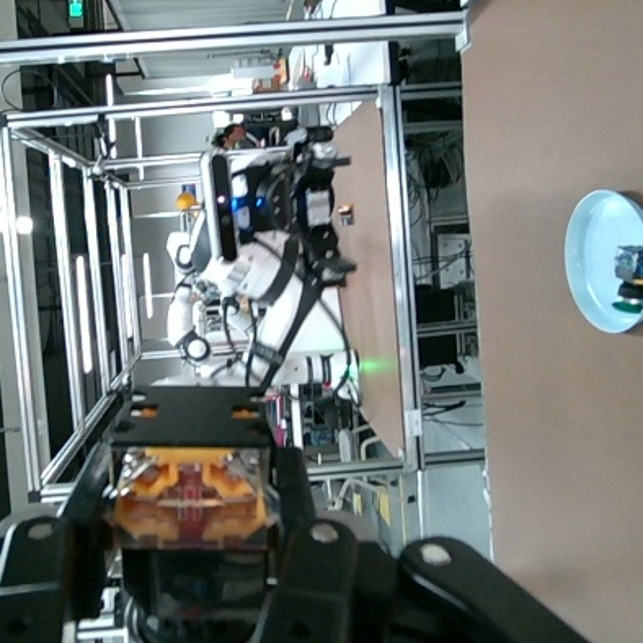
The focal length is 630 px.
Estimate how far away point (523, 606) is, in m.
0.10
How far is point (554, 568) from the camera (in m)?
1.03
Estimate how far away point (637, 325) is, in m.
0.78
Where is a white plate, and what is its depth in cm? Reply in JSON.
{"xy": [607, 222], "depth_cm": 80.3}
